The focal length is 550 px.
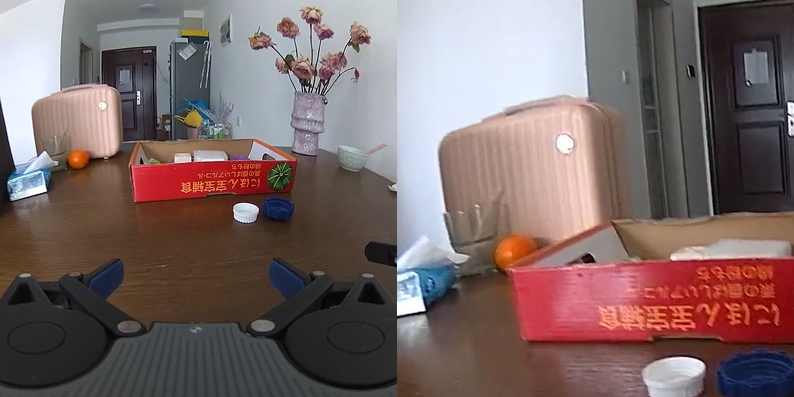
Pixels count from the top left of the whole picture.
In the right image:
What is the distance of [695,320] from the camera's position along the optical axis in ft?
1.390

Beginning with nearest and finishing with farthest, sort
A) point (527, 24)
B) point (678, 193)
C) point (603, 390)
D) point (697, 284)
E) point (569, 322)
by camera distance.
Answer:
point (603, 390) < point (697, 284) < point (569, 322) < point (527, 24) < point (678, 193)

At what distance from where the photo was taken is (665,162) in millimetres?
4418

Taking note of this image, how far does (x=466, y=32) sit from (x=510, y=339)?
10.726 feet

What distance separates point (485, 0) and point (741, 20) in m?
2.511

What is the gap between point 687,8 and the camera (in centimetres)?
484.2

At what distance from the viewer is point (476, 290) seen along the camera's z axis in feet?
2.477

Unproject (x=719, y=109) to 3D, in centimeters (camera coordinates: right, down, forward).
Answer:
(109.7, -84.7, 503.4)

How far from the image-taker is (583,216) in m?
0.842

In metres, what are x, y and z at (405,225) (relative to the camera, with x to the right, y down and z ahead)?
(-1.393, 0.127, 3.880)

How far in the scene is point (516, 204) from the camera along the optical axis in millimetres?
885

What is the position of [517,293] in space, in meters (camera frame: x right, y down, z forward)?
(-0.072, 0.083, 0.497)

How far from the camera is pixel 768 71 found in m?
4.795

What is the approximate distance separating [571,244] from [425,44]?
342.5 cm

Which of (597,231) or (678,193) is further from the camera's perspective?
(678,193)

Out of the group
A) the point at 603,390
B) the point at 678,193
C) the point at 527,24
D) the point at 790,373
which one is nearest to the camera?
the point at 790,373

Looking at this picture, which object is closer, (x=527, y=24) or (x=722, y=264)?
(x=722, y=264)

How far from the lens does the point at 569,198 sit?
0.846 meters

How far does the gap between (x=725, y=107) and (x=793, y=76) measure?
0.683 meters

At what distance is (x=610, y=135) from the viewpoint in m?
0.878

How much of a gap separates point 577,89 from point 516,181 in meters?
2.363

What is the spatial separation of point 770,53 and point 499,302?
4649 mm

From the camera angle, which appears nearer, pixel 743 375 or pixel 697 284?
pixel 743 375
